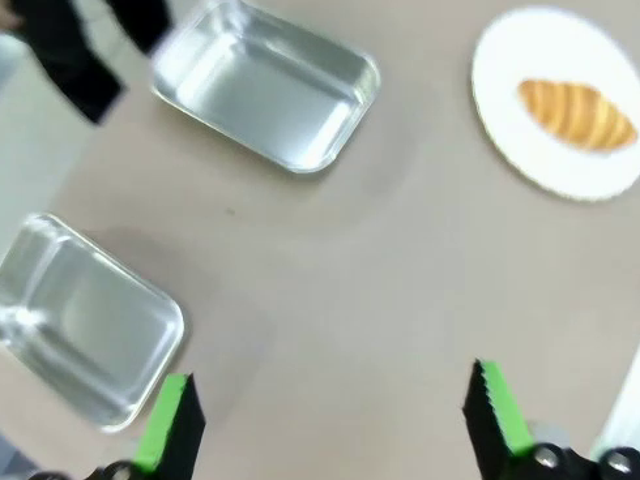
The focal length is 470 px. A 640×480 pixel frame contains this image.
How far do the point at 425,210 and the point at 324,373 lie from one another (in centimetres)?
17.3

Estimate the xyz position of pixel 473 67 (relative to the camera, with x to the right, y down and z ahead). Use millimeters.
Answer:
(157, -176, 445)

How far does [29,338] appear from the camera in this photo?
37.6 centimetres

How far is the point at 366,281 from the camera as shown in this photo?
41.8 cm

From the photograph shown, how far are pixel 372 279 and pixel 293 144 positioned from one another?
145mm

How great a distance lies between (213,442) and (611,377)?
0.40m

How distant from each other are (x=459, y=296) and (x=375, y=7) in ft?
1.03

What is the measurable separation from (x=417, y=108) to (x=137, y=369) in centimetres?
36.3

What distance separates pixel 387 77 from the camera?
0.46m

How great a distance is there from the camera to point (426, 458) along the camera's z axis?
1.276ft

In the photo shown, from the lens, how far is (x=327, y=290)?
1.363 feet

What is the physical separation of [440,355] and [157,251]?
0.901 feet

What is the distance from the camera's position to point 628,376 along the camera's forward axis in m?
0.41

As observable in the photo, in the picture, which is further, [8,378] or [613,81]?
[613,81]

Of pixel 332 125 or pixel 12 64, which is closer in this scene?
pixel 332 125

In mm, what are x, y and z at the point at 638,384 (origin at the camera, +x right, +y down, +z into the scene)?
(460, 201, 551)

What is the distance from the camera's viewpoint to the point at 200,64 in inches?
17.18

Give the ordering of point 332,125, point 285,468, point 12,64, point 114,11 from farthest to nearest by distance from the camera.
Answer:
1. point 12,64
2. point 114,11
3. point 332,125
4. point 285,468

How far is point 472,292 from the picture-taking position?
1.370 feet

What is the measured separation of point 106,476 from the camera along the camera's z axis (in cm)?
9.1

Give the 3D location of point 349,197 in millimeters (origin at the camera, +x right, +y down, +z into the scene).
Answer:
(27, -39, 431)

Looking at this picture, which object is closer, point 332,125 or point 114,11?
point 332,125

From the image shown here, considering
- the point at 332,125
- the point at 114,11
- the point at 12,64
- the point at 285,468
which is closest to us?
the point at 285,468
